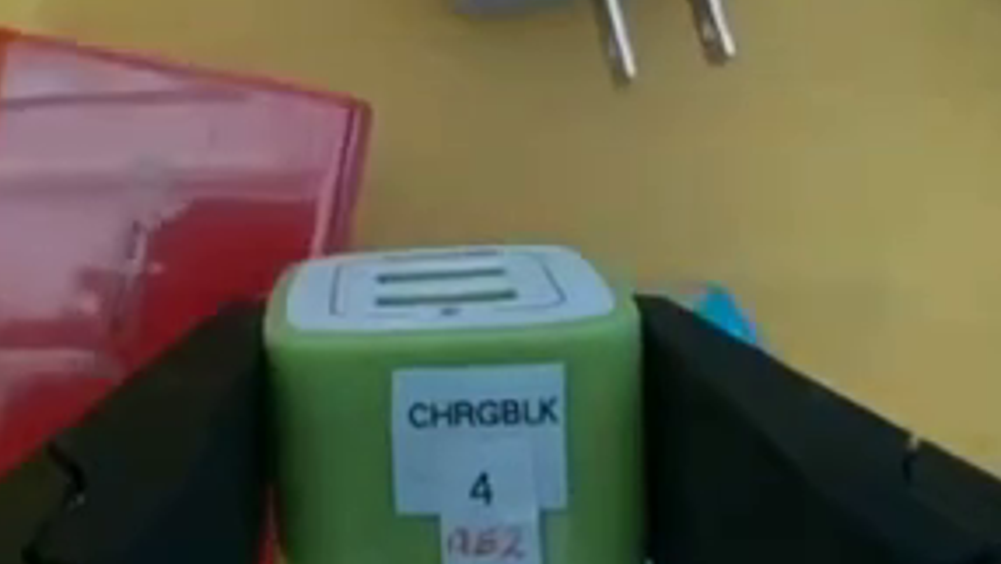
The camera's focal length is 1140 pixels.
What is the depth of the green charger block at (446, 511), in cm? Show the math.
Physical size ≈ 2.9 cm
Edge pixels: (276, 517), (643, 505)
Size in the image = √((643 − 276)² + (517 − 505)²) = 367 px
Distance = focal length × physical size ÷ size in the image = 1140 × 2.9 ÷ 367 = 9.0 cm
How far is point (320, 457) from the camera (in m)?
0.088
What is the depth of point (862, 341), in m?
0.158
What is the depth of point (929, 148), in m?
0.162
